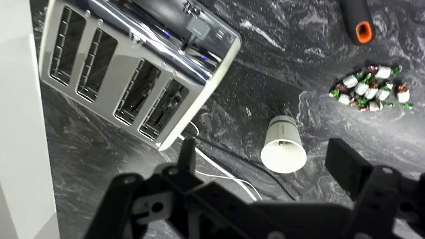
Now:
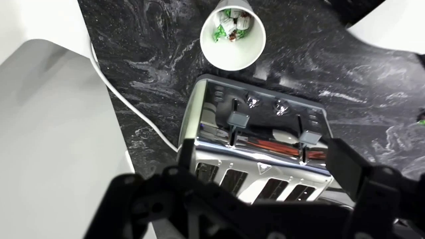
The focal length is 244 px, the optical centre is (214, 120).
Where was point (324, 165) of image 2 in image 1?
[201, 66]
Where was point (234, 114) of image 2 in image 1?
out of view
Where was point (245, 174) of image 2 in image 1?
[115, 43]
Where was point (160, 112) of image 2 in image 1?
out of view
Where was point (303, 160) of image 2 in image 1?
[183, 49]
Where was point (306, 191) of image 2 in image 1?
[180, 92]
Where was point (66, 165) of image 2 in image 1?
out of view
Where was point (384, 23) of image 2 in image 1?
out of view
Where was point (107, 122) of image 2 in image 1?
hidden
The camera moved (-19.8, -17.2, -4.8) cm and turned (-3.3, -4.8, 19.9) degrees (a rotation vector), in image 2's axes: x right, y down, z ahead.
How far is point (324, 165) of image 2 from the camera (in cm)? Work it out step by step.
Match in image 1: (201, 66)
Lens distortion: small
Without the rotation = (201, 66) rotated by (3.3, 4.8, -19.9) degrees = (201, 56)
Disparity in x = 201 - 324 = -123 px
Pixels from centre = 201 - 214 = -13 px
Depth = (focal length · move right - pixels from centre · move ahead) / disparity = (244 · (-19.8) - (-13) · (-4.8)) / (-123) = (-4831.2 - 62.4) / (-123) = -4893.6 / (-123) = 39.8 cm
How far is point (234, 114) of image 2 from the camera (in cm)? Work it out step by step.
Match in image 1: out of view, so can't triangulate
Depth by eye ≈ 38.4 cm
